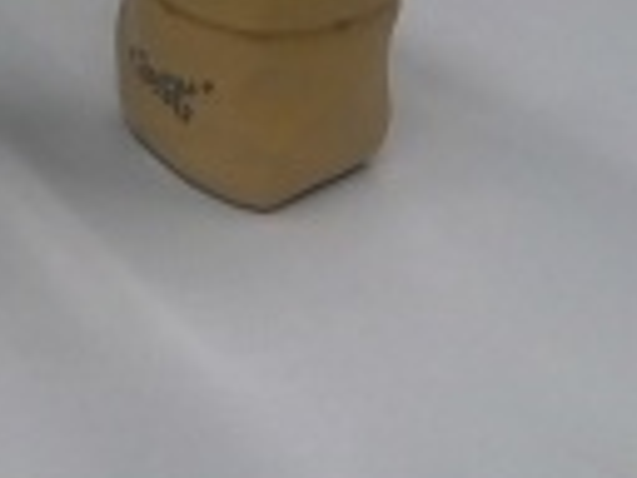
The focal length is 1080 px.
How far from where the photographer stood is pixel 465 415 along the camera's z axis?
259 millimetres

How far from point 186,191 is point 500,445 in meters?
0.11

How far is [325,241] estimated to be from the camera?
0.992ft

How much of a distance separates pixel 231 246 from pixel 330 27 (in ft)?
0.21

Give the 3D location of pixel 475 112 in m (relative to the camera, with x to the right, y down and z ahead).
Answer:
(0.049, -0.042, 0.360)

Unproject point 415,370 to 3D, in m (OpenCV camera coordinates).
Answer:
(0.022, 0.031, 0.268)

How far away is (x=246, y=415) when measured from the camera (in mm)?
252

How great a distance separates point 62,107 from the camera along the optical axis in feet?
1.13

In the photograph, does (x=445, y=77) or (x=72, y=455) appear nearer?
(x=72, y=455)

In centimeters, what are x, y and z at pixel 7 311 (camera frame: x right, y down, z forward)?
(-7.9, 1.9, 27.0)

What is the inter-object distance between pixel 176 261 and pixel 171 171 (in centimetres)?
4.0

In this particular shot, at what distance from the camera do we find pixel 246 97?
28.6 cm

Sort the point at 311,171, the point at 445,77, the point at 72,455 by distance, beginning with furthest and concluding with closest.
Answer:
the point at 445,77, the point at 311,171, the point at 72,455

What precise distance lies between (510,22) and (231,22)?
16.8 cm

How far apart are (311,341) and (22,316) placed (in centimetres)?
7.2

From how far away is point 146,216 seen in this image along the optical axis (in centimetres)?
30.5

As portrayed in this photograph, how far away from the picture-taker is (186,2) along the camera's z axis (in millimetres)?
277

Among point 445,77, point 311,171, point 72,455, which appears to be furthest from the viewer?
point 445,77

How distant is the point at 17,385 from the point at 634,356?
14.8 cm

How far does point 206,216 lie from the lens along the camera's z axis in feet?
1.01

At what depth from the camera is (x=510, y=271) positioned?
300mm

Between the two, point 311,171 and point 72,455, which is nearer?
point 72,455
